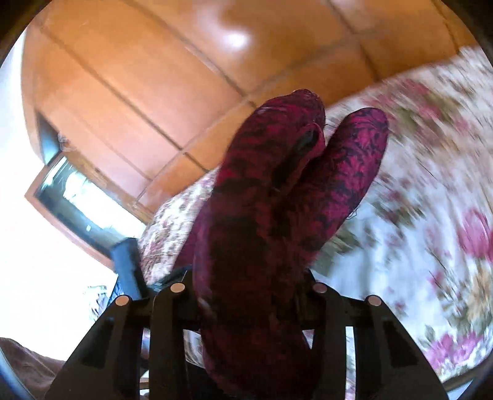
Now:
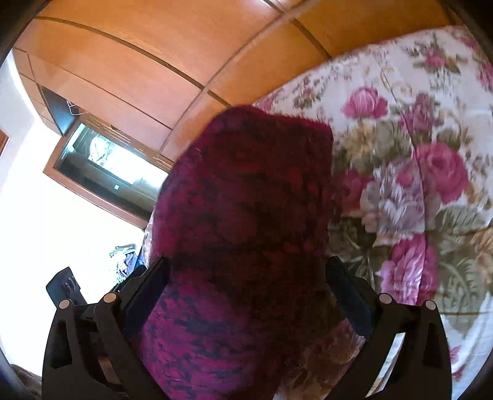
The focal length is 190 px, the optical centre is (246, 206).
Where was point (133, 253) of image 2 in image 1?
[105, 293]
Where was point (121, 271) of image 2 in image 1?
[93, 310]
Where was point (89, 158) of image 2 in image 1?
[64, 194]
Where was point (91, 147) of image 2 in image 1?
[67, 183]
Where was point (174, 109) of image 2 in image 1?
[155, 163]
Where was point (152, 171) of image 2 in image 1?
[124, 218]
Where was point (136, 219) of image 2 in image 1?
[108, 261]
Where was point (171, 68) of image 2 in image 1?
[157, 129]
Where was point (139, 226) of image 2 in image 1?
[110, 268]
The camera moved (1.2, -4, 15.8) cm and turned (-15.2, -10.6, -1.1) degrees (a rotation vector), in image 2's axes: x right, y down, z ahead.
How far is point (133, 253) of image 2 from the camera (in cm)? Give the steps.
In image 1: (105, 293)
Lens distortion: too large to triangulate
Depth by eye ≈ 189.9 cm
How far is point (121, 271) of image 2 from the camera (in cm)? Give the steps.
In image 1: (93, 310)
Lens distortion: too large to triangulate
Depth by eye ≈ 172.1 cm
